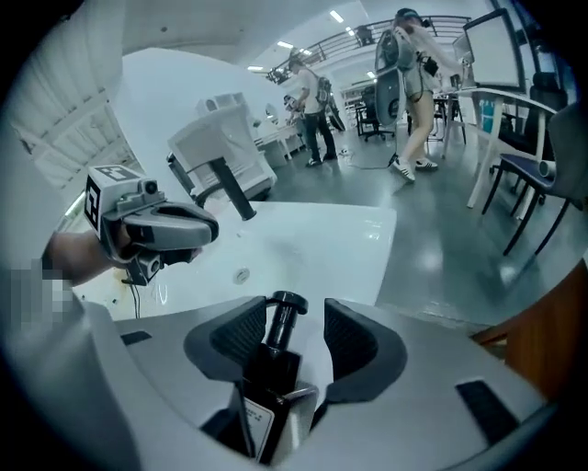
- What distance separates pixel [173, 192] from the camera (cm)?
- 134.6 cm
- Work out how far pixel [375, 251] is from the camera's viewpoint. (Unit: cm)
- 16.8 cm
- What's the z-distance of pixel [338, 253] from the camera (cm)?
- 19.2 cm
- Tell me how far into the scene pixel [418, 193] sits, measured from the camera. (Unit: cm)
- 86.2 cm
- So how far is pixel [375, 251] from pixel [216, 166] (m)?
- 0.370 m
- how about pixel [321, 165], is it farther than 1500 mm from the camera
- Yes
